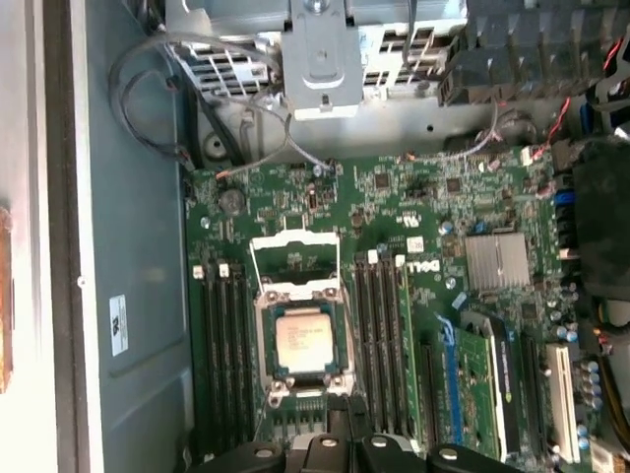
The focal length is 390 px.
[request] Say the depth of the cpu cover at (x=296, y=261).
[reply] 0.318 meters.
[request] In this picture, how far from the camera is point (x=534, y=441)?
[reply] 0.302 meters.
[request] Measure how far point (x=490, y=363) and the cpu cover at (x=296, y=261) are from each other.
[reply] 0.158 meters.
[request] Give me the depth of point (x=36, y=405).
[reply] 0.335 meters.
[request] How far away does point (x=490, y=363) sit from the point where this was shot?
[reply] 0.244 meters.
